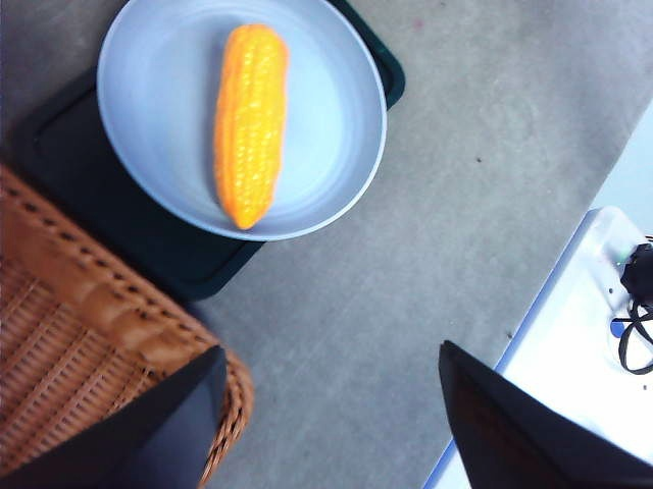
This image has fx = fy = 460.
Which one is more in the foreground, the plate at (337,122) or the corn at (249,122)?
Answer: corn
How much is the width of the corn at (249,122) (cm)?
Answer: 4.6
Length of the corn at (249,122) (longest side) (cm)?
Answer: 14.4
